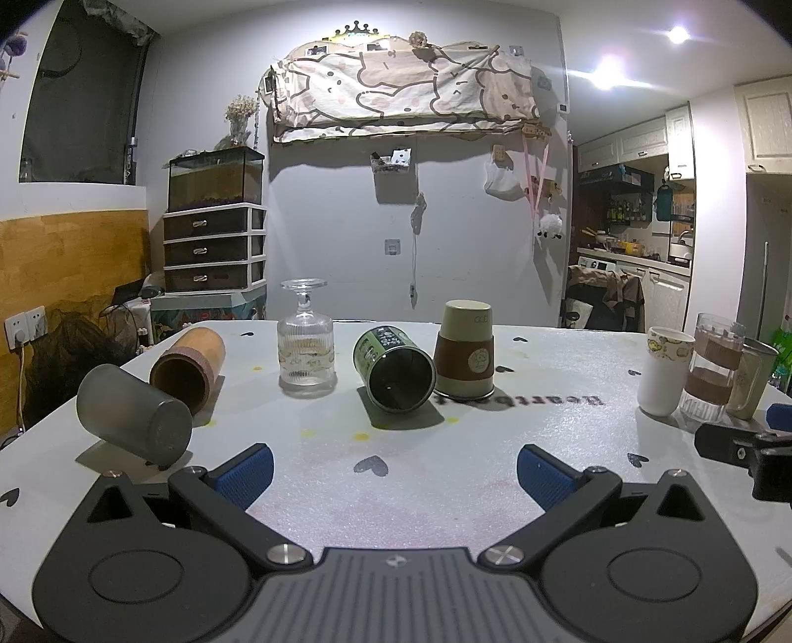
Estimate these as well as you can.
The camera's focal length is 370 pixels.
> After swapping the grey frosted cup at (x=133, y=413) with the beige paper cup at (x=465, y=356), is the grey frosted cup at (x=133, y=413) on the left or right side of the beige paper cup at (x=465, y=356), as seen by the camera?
right
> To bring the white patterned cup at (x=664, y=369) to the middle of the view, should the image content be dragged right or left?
left
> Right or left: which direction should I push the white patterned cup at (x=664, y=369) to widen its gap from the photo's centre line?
right
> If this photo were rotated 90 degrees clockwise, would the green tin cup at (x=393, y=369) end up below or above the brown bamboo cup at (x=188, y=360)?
below
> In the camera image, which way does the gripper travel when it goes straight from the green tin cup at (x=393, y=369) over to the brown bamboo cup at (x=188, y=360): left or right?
left
